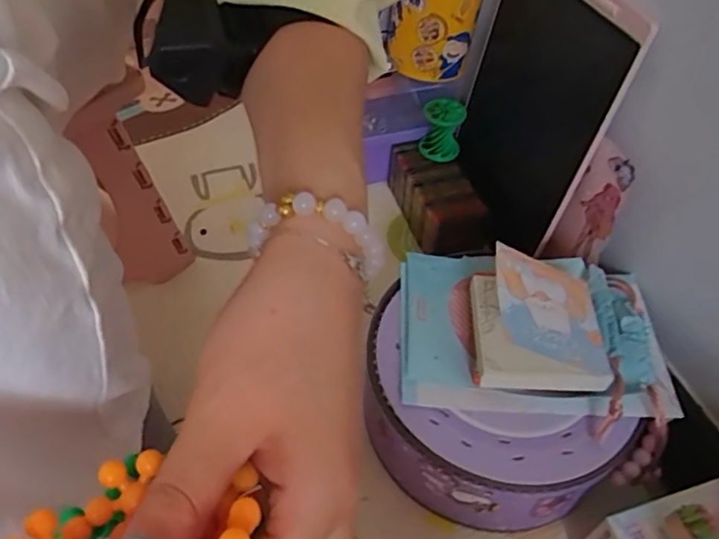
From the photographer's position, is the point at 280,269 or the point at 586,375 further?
the point at 586,375

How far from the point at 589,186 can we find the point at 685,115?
15.4cm

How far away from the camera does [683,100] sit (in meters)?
0.343

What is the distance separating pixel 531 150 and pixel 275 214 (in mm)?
447

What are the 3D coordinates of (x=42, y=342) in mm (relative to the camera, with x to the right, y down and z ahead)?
(-119, 27, 220)

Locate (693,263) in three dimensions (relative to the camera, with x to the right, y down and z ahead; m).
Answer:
(0.223, -0.004, 0.393)

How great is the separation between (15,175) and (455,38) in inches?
20.02

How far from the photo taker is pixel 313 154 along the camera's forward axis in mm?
223

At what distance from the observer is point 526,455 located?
1.261 ft

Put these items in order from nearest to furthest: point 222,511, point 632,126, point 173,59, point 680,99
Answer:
point 222,511, point 173,59, point 680,99, point 632,126

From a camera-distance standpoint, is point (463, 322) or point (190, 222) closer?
point (463, 322)

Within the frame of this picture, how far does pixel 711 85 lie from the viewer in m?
0.302

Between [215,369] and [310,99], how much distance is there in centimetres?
12.2

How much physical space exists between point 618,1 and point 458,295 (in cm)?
24.6

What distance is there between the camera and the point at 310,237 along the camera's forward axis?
198 millimetres

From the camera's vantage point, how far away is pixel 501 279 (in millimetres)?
400

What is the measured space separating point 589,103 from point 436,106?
6.69 inches

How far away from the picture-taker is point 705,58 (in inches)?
12.22

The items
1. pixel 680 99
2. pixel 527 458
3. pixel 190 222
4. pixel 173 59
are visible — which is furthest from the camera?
pixel 190 222

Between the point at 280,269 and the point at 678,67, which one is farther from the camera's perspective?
the point at 678,67

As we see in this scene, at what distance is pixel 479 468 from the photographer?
1.247ft

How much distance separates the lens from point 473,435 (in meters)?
0.398

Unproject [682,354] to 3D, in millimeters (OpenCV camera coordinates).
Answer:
(253, 67, 461)
